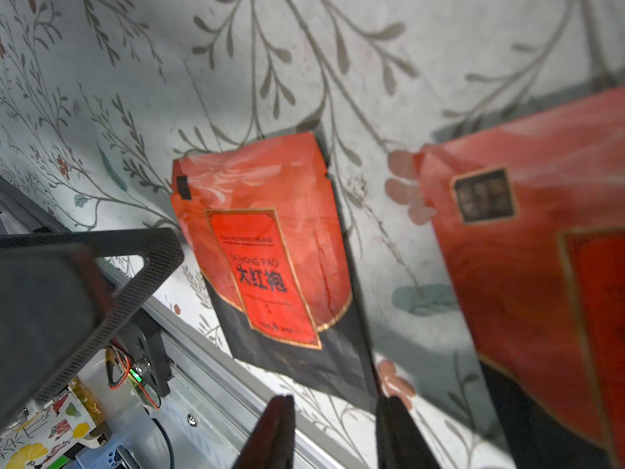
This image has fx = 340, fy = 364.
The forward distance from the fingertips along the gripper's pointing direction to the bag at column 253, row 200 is 37 millimeters.
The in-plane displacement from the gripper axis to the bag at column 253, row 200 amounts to 28 millimeters left and 44 millimeters up.
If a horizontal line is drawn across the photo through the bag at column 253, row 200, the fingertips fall below it.
